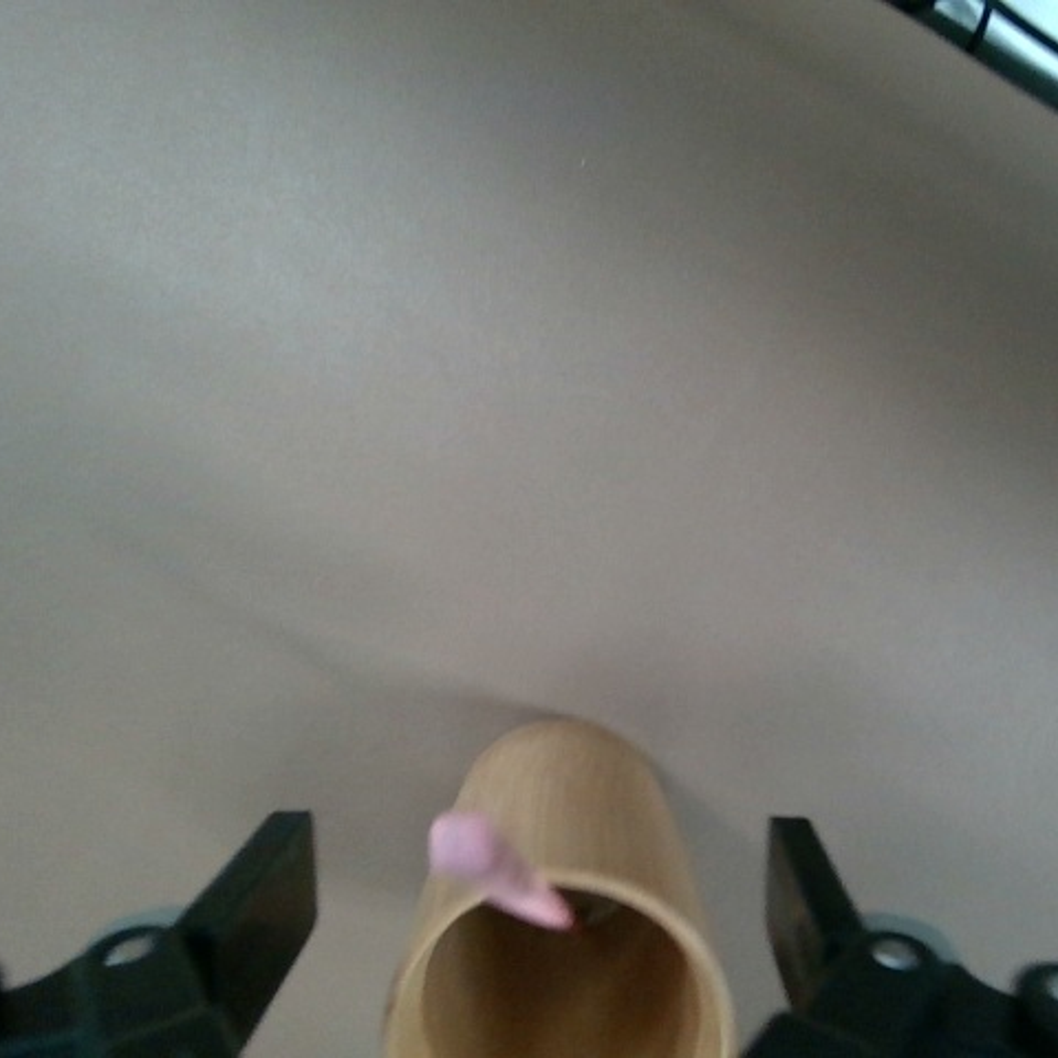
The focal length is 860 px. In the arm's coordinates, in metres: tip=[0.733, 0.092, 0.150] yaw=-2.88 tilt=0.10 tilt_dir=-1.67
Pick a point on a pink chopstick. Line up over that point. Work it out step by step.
Pink chopstick: pixel (494, 865)
Where the gripper would land: (557, 688)
Gap right in the image ~ -0.014 m
Gap up in the image ~ -0.017 m
Image right, in the arm's axes = (cos(yaw), sin(yaw)) = (cos(-2.88), sin(-2.88)) = (-0.966, -0.259)
Image up, in the arm's axes = (-sin(yaw), cos(yaw)) = (0.259, -0.966)
Move = gap right * image right + gap up * image up = -0.014 * (-0.966, -0.259) + (-0.017) * (0.259, -0.966) = (0.009, 0.020) m
New position = tip + move = (0.733, 0.092) + (0.009, 0.020) = (0.742, 0.112) m
Length of the move = sqrt(0.009**2 + 0.020**2) = 0.022 m
Lined up before moving (within 0.02 m)? 0.022 >= 0.02, so no
